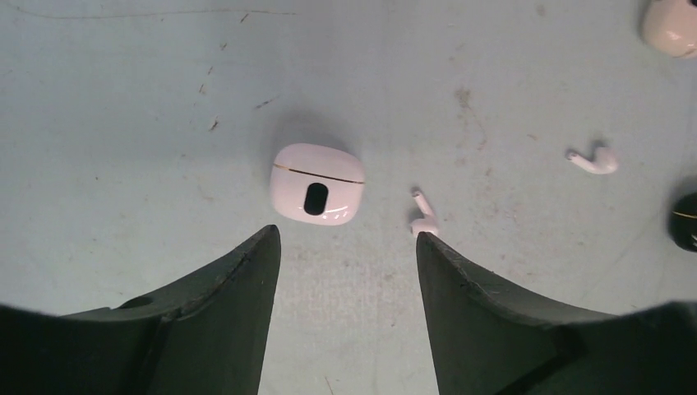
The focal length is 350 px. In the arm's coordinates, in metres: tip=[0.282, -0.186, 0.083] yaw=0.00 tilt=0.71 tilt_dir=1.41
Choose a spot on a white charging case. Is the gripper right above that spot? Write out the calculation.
White charging case: pixel (318, 173)
Where the gripper would land: (333, 213)
Offset right in the image ≈ -0.008 m
Offset up in the image ≈ 0.023 m
Image right, in the arm's axes = (cos(yaw), sin(yaw)) = (cos(0.00), sin(0.00)) = (1.000, 0.000)
Image up, in the arm's axes = (-sin(yaw), cos(yaw)) = (0.000, 1.000)
Move = offset right × image right + offset up × image up = -0.008 × (1.000, 0.000) + 0.023 × (0.000, 1.000) = (-0.008, 0.023) m
Goal = tip + move = (0.282, -0.186) + (-0.008, 0.023) = (0.274, -0.163) m
Distance to move = √((-0.008)² + 0.023²) = 0.024 m
Lined up (within 0.02 m)? 0.024 ≥ 0.02, so no
